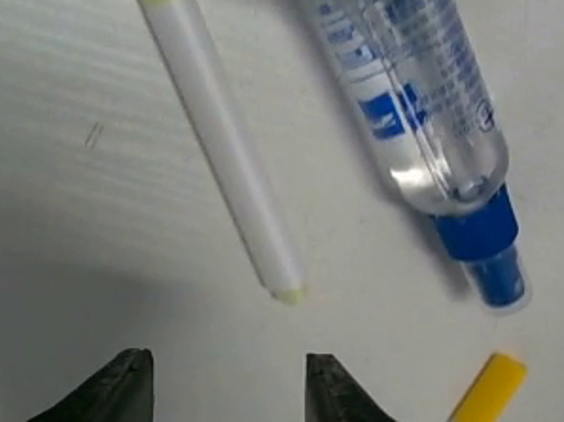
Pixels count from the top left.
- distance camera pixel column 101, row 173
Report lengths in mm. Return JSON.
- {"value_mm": 199}
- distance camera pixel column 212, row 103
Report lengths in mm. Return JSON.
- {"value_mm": 199}
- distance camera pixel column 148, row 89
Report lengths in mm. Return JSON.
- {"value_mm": 196}
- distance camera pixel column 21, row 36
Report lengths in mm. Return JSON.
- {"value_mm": 183}
